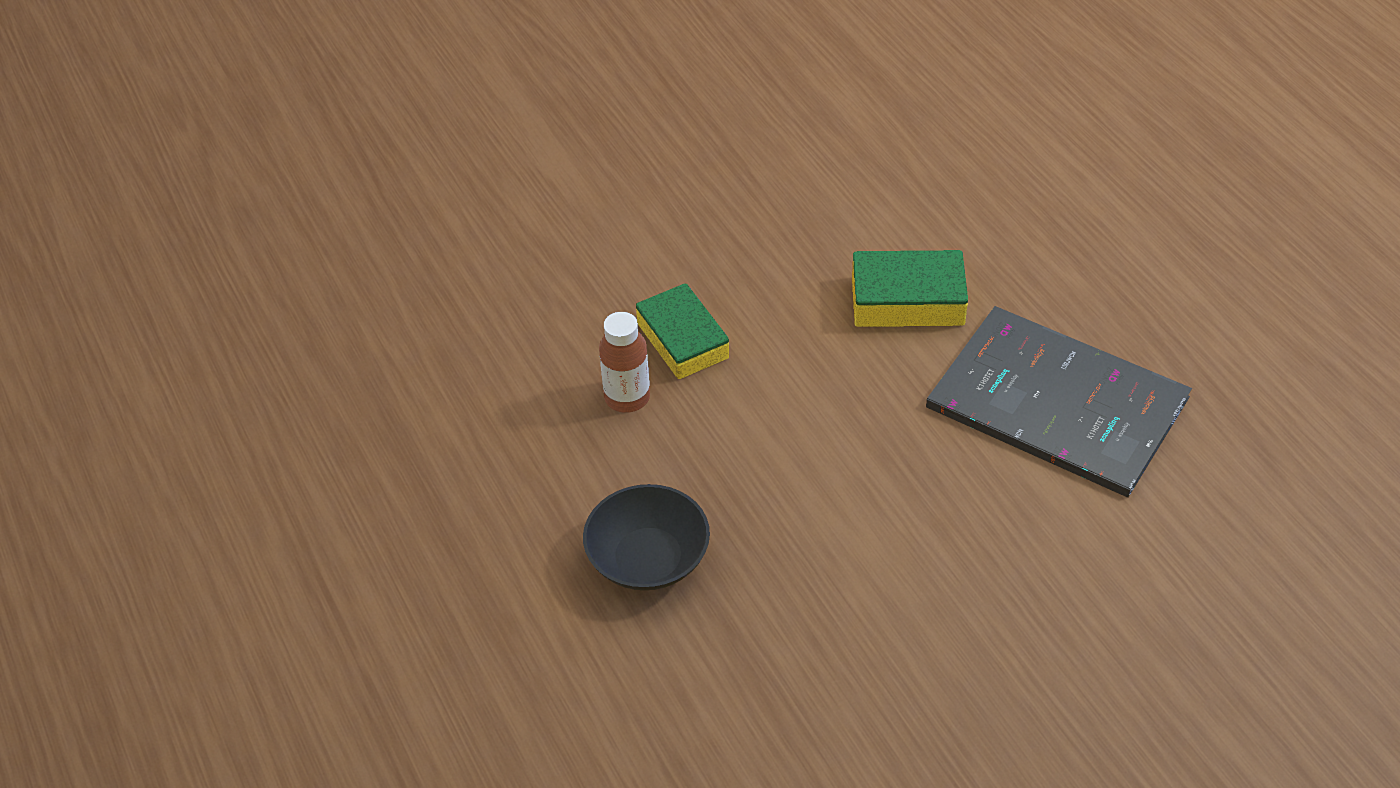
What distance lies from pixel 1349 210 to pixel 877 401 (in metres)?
0.548

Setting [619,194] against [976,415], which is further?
[619,194]

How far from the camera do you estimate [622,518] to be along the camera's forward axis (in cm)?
155.3

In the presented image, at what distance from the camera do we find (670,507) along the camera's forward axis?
1.552 meters

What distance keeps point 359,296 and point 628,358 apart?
12.73 inches

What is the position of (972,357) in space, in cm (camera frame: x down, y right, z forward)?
(-3.4, 25.5, 166.4)

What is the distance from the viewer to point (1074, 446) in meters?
1.591

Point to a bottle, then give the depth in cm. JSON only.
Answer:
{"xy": [624, 364], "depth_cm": 159.8}

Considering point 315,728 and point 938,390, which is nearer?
point 315,728

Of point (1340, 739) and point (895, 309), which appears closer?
point (1340, 739)

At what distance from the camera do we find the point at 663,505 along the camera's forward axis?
1.554 meters

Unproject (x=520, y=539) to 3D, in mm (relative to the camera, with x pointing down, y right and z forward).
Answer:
(128, -157, 1557)

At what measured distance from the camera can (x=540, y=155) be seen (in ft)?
6.190

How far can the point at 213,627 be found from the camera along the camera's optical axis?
4.941 feet

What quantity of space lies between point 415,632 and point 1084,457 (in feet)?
1.988

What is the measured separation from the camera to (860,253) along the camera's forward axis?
172.4 cm

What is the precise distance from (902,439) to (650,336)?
0.863 feet

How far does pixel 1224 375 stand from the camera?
5.435 feet
